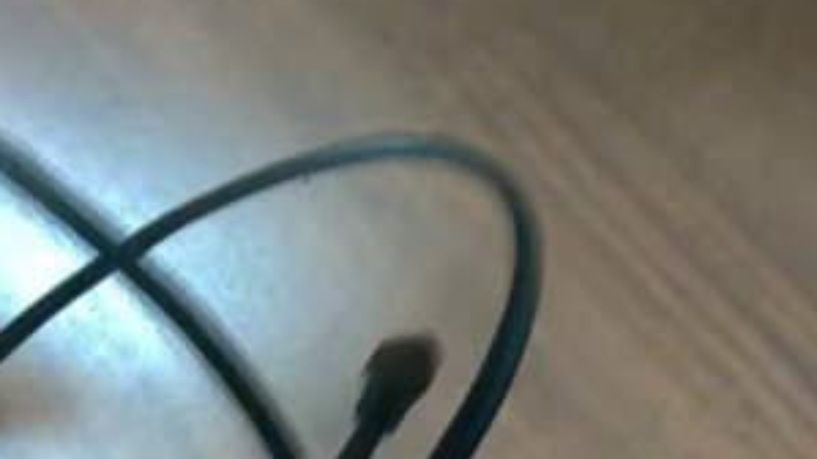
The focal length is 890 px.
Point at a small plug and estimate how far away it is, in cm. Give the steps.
Position in the image: (405, 356)
Opposite edges: (383, 423), (411, 337)
Size in the image = sqrt((411 - 383)^2 + (423 - 337)^2) = 90 px
True size ≈ 3.5 cm
Depth = focal length * true size / size in the image = 890 * 3.5 / 90 = 34.6 cm
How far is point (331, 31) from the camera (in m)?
0.391
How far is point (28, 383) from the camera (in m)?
0.418
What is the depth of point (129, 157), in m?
0.422
